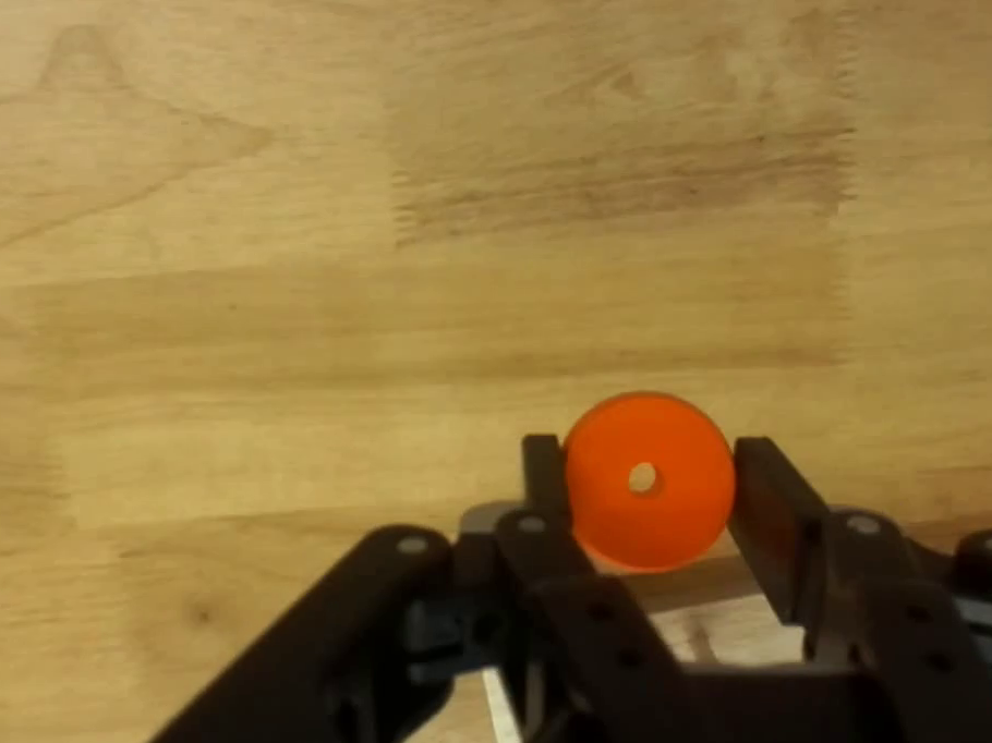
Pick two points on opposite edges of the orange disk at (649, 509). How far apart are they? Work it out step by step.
Physical size: about 3.8 cm
Edges: (649, 392), (649, 573)
Size in pixels = 573 - 392 = 181 px
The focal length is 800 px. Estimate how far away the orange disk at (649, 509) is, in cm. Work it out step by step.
Depth = focal length * physical size / size in pixels = 800 * 3.8 / 181 = 16.8 cm
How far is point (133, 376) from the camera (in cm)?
24.1
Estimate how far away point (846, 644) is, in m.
0.103
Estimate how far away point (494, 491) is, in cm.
24.7
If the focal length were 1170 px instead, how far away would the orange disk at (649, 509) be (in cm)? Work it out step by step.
Depth = focal length * physical size / size in pixels = 1170 * 3.8 / 181 = 24.6 cm
